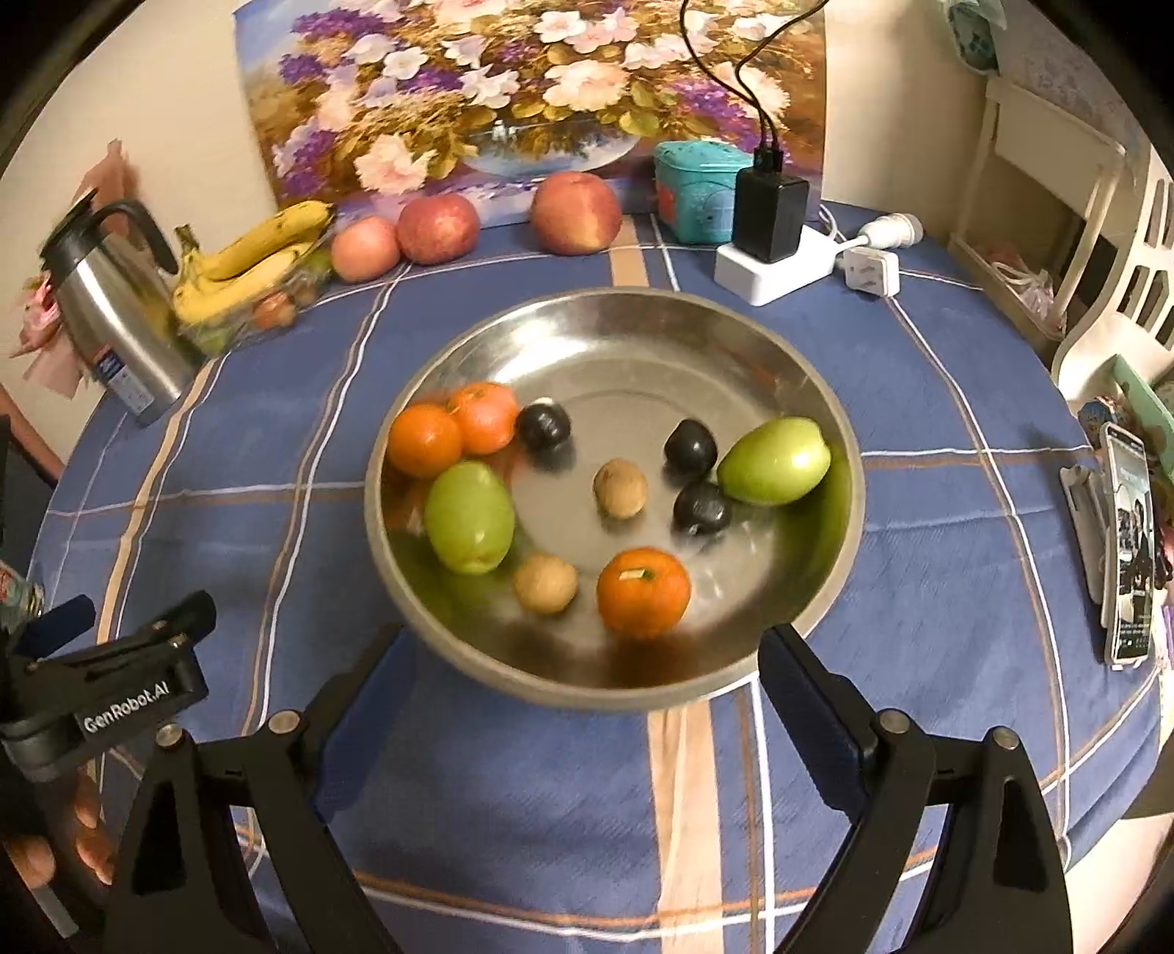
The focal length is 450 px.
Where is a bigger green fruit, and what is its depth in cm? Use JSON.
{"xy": [467, 508], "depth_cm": 18.3}
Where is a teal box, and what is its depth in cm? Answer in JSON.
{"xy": [695, 173], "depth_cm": 27.7}
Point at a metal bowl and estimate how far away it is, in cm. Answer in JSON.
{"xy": [633, 362], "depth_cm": 26.0}
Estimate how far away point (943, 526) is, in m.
0.188
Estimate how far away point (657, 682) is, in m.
0.147
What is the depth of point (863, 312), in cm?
28.1
